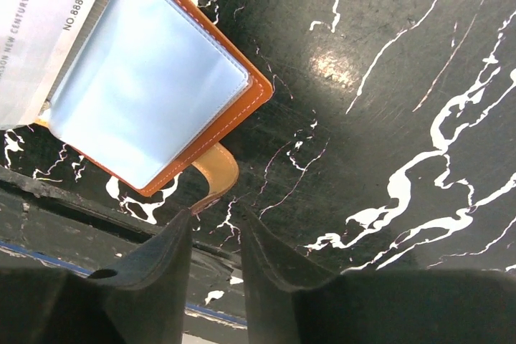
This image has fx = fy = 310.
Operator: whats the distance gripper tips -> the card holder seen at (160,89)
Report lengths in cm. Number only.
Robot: 6.3
